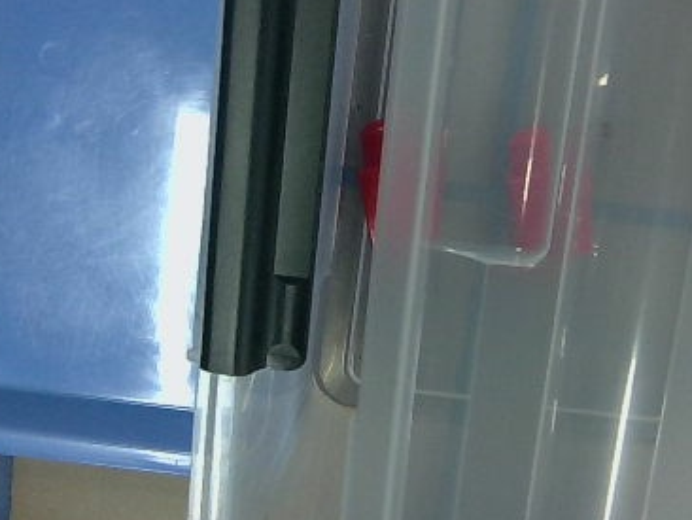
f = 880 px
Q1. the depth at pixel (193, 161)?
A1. about 17.0in

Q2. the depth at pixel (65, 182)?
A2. about 17.2in

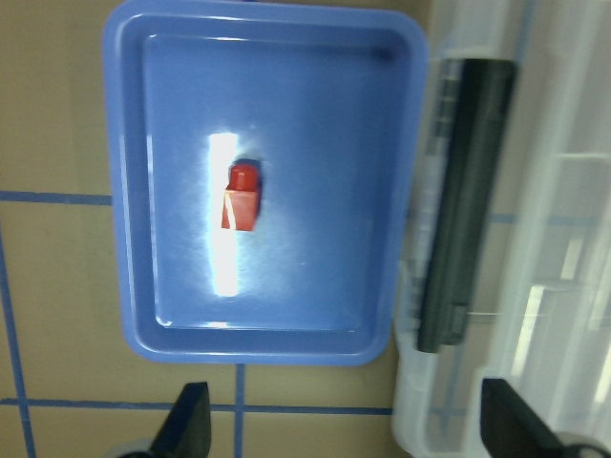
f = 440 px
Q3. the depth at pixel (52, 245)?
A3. about 17.0in

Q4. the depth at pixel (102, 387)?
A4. about 19.1in

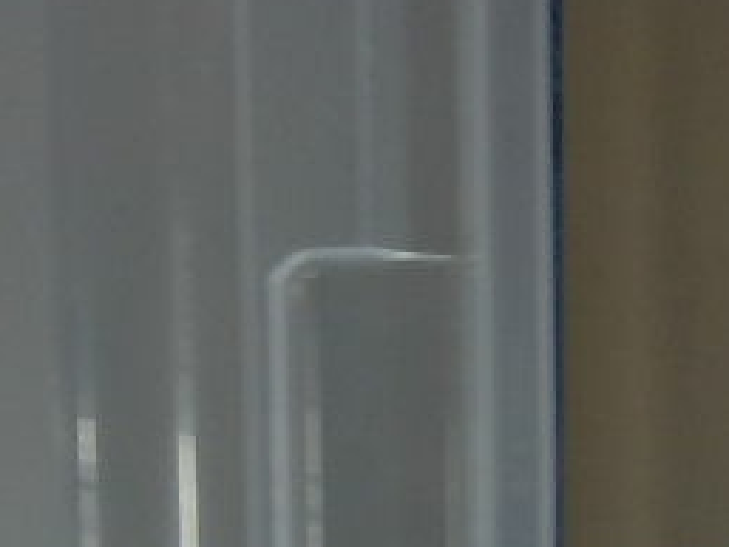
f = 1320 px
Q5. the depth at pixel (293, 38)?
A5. about 17.9in

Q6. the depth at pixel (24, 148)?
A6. about 17.8in

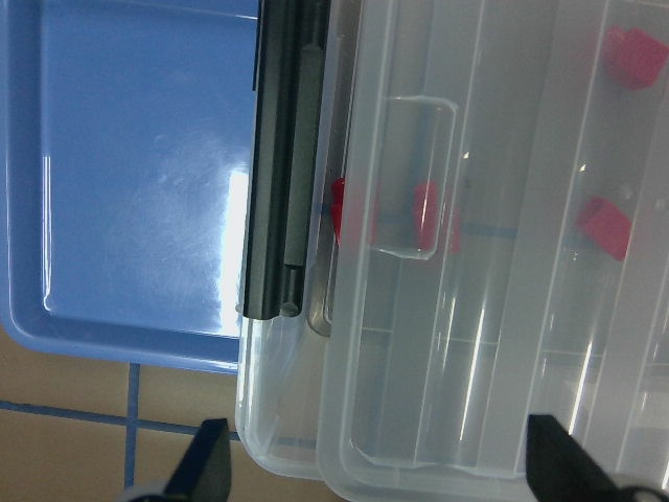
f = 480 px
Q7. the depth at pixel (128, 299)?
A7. about 17.7in

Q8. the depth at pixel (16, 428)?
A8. about 19.1in

